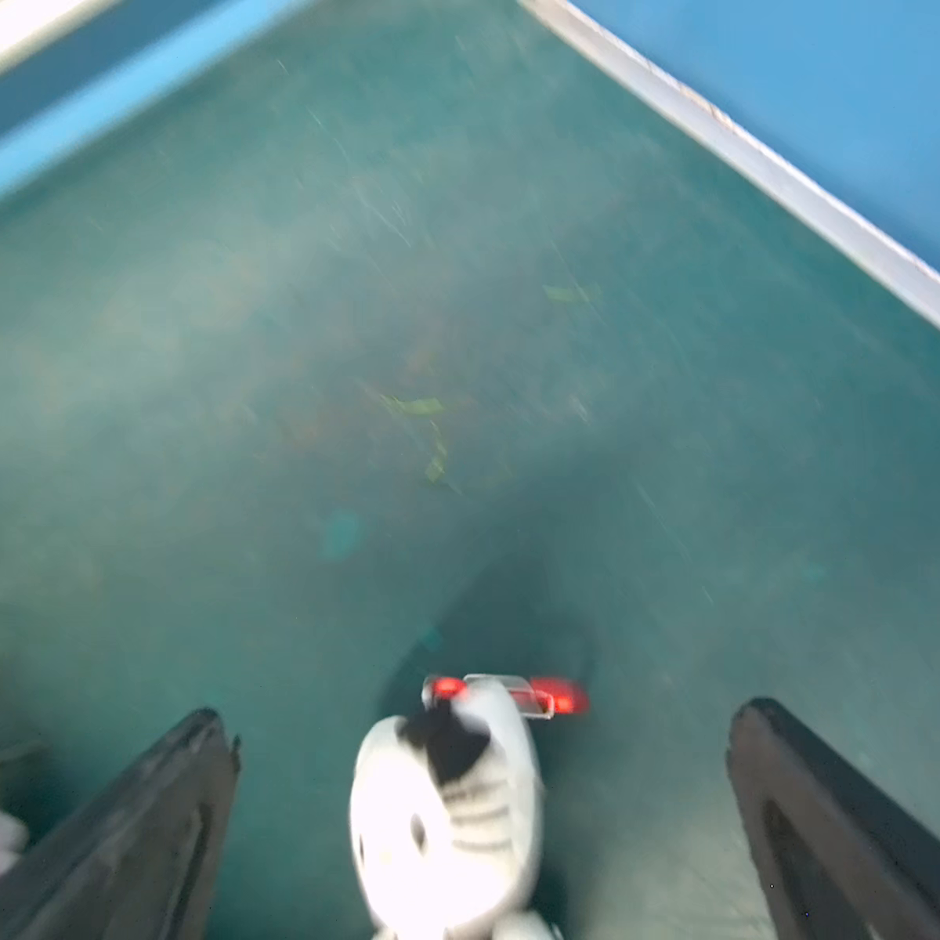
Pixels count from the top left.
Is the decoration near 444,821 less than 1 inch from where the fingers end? No.
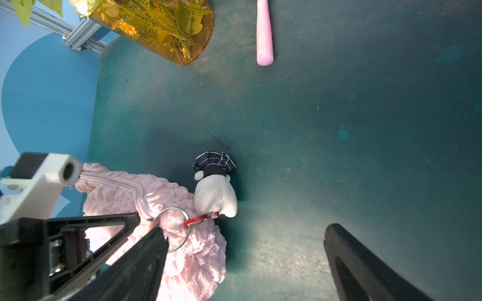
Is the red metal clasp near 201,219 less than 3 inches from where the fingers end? No.
